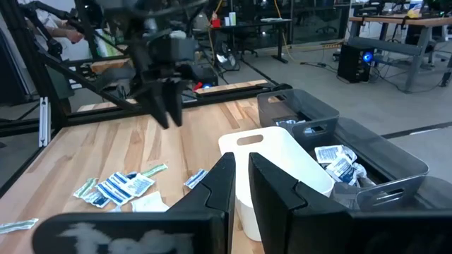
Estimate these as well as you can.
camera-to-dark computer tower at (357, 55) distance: 2.93 m
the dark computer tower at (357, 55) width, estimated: 0.41 m
